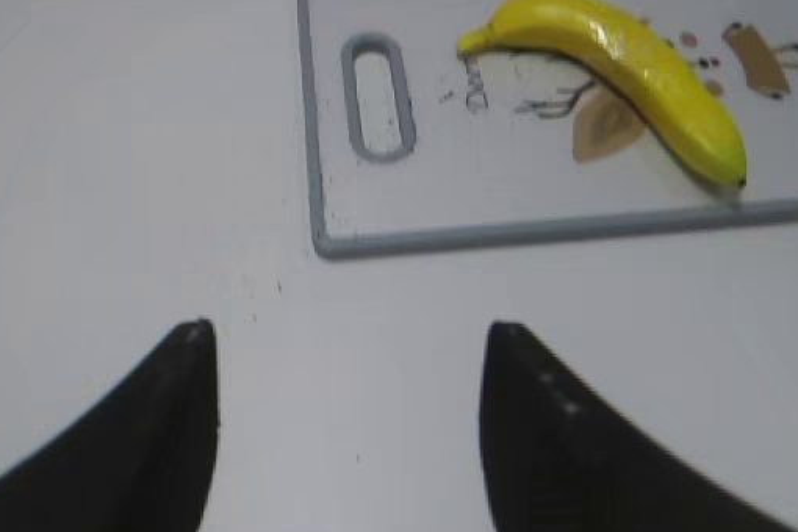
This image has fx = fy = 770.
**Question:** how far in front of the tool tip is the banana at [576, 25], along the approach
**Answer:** Around 380 millimetres to go.

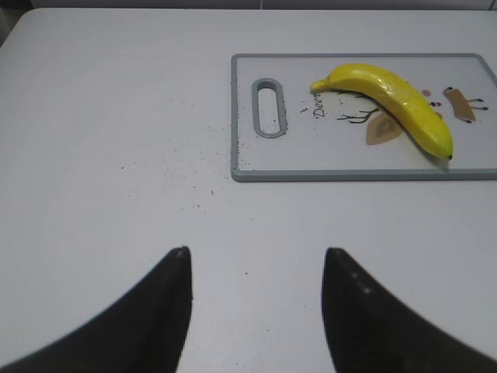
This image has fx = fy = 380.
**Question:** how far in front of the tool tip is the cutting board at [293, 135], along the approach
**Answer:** Around 344 millimetres to go.

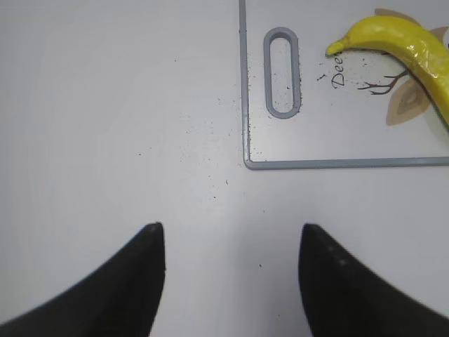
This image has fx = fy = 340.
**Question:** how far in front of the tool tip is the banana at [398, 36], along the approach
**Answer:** Around 285 millimetres to go.

